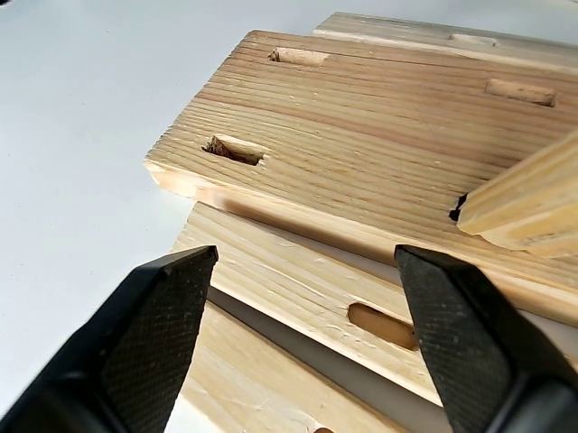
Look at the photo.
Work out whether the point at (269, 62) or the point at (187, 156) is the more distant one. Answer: Probably the point at (269, 62).
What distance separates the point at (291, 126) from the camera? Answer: The camera is 16.4 cm from the point at (291, 126).
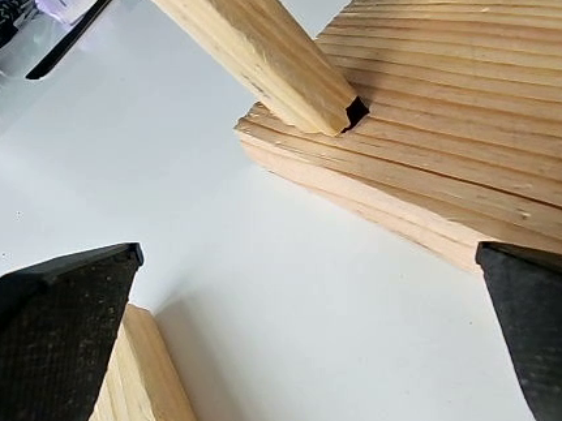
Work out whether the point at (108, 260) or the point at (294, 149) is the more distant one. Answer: Probably the point at (294, 149).
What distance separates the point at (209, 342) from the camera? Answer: The camera is 16.1 cm from the point at (209, 342).
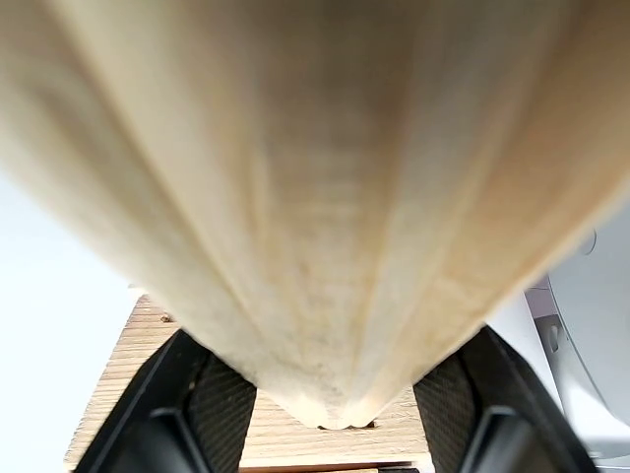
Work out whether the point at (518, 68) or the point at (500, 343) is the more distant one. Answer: Probably the point at (500, 343).
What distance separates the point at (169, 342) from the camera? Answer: The camera is 6.5 cm from the point at (169, 342).
